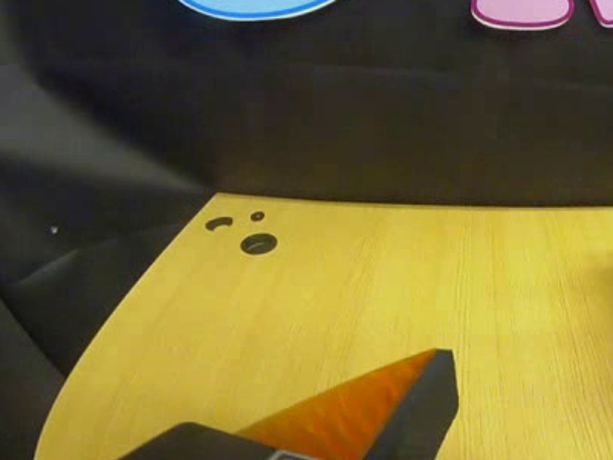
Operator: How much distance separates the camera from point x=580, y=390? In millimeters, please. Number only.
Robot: 377
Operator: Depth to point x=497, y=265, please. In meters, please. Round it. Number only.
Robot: 0.55
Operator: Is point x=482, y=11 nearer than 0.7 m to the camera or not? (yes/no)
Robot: Yes
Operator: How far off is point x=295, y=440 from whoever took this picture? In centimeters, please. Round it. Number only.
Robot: 11
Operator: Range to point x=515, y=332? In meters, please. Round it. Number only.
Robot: 0.46
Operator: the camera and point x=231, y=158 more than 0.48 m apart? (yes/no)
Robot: Yes
